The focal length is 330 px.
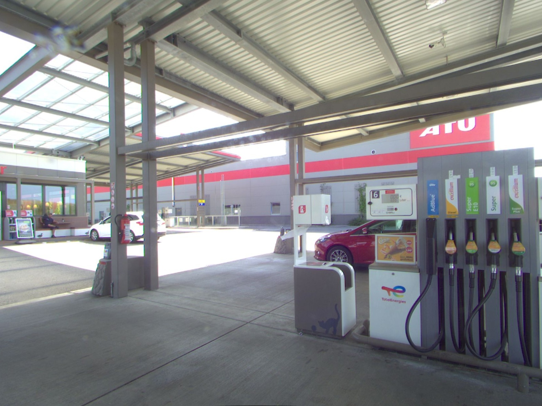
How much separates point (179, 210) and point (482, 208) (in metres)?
41.5

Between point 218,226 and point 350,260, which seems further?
point 218,226

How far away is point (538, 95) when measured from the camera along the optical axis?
3.41 meters

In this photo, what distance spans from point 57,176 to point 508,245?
20871 millimetres

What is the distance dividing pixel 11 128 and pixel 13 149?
10.3 ft

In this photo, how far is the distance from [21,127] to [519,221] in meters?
17.9

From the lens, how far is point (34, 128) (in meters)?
17.5

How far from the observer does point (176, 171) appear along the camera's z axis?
33128mm

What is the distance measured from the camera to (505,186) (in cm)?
310

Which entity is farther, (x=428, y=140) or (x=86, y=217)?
(x=428, y=140)

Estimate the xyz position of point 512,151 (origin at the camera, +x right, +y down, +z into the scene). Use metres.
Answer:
(2.16, -0.45, 3.10)

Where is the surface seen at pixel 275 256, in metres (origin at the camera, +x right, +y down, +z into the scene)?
(0.12, 1.73, 11.10)

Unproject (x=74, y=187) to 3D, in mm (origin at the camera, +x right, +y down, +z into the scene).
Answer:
(-12432, -955, 20436)

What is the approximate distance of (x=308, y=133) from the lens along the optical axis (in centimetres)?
465

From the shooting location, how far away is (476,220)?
3191 mm

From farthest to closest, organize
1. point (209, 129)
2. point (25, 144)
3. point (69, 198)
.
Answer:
point (69, 198), point (25, 144), point (209, 129)

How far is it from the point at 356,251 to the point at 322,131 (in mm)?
4432

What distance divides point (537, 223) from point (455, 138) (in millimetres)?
27341

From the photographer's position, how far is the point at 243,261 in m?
10.2

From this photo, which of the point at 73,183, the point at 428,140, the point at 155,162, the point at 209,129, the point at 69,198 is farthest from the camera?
the point at 428,140

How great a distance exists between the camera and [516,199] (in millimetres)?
3084

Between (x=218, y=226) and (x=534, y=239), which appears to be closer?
(x=534, y=239)

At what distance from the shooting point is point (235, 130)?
4.41m
